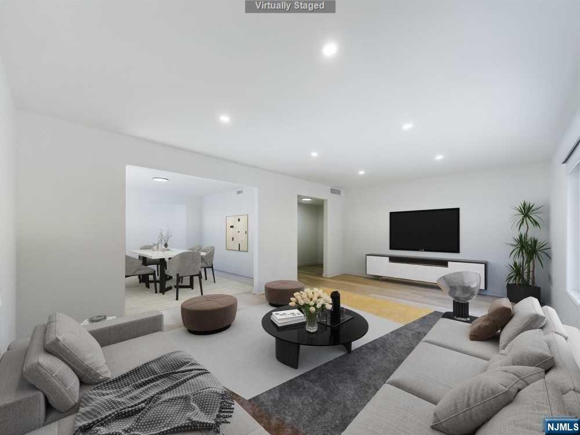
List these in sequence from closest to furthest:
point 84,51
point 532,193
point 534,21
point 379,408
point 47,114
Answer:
point 379,408 → point 534,21 → point 84,51 → point 47,114 → point 532,193

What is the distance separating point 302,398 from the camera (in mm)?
2002

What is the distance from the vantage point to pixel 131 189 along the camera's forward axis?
7477 millimetres

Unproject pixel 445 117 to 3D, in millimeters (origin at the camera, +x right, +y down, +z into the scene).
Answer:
(1793, -1156, 2926)

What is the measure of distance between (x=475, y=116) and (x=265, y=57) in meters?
2.50

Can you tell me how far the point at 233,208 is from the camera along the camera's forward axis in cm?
777

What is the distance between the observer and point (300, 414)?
1.83 m

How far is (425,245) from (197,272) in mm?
5362

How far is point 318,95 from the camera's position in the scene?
2.50 m

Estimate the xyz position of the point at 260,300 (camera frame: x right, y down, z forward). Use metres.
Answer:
(-0.55, 1.57, 4.78)

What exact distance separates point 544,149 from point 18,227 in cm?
728

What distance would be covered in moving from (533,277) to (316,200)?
567cm

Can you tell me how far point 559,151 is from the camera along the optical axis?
3.76 metres

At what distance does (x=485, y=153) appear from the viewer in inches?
169

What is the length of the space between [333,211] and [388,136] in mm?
4121

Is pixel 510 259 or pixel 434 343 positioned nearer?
pixel 434 343

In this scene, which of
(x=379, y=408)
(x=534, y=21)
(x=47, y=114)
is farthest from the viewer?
(x=47, y=114)

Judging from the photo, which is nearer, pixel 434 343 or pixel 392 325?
pixel 434 343

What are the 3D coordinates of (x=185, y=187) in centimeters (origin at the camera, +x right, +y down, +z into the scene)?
(-296, -86, 715)

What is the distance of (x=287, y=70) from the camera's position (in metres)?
2.10

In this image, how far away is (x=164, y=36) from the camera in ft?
5.65

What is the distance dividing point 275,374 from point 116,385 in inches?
51.8
